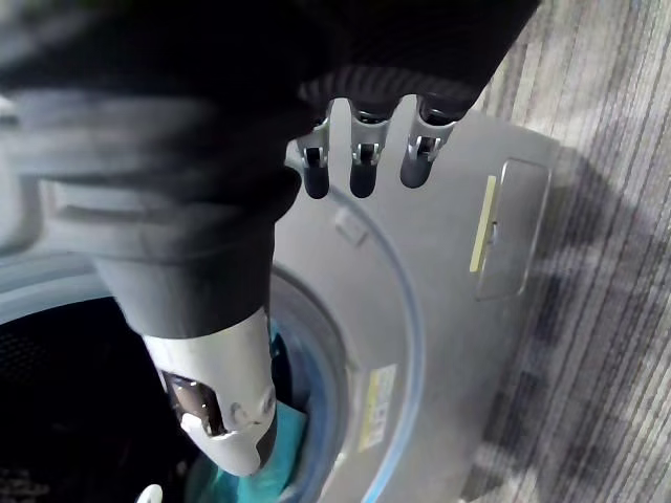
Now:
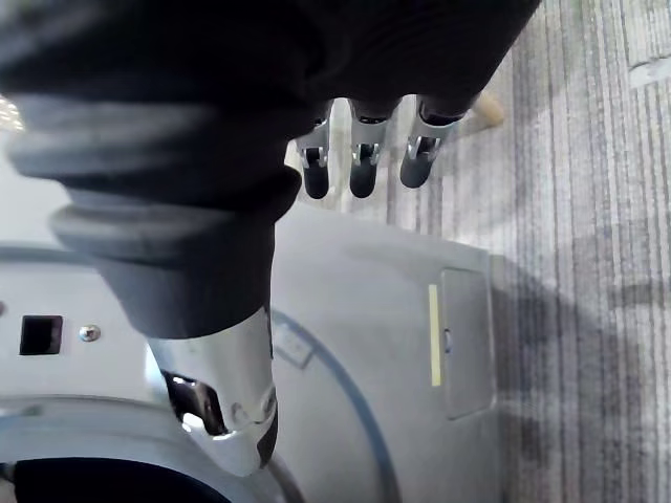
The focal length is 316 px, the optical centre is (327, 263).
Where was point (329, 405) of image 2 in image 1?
[379, 279]
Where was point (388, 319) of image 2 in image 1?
[441, 209]
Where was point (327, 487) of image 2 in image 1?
[370, 339]
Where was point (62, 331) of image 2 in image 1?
hidden
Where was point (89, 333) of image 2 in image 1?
hidden
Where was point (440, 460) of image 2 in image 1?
[462, 330]
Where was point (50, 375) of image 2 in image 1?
hidden
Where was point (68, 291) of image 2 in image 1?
hidden
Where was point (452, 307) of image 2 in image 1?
[505, 201]
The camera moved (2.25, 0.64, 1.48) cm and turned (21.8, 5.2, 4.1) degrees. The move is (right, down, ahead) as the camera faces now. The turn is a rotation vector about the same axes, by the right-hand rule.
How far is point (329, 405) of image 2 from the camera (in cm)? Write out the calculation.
Match in image 1: (379, 279)
Lens distortion: small
With the camera's turn undone = (379, 279) rotated by (-21.8, -5.2, -4.1) degrees = (359, 404)
Shift in x = 359 - 329 = 30 px
Pixels from centre = 359 - 327 = 32 px
Depth = (focal length × move right - pixels from centre × move ahead) / shift = (316 × 2.25 - 32 × 1.48) / 30 = (711 - 47.36) / 30 = 663.64 / 30 = 22.1 cm
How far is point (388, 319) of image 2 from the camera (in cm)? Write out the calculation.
Match in image 1: (441, 209)
Lens distortion: small
With the camera's turn undone = (441, 209) rotated by (-21.8, -5.2, -4.1) degrees = (410, 324)
Shift in x = 410 - 388 = 22 px
Pixels from centre = 410 - 327 = 83 px
Depth = (focal length × move right - pixels from centre × move ahead) / shift = (316 × 2.25 - 83 × 1.48) / 22 = (711 - 122.84) / 22 = 588.16 / 22 = 26.7 cm
